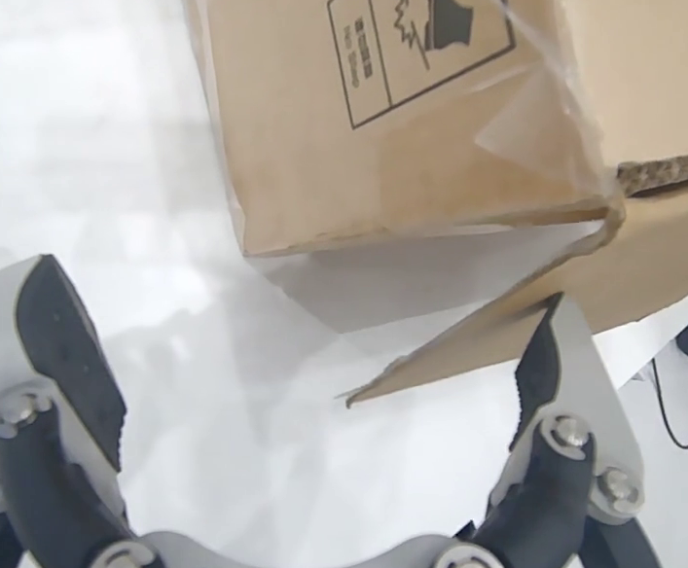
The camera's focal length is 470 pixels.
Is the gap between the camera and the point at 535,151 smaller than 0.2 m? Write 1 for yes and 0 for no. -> 1
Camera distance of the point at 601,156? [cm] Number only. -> 8.5
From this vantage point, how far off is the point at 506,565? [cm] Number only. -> 6.4
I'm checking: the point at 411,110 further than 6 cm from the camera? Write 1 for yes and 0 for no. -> 1
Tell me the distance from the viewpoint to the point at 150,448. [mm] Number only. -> 190
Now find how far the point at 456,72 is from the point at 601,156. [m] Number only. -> 0.033
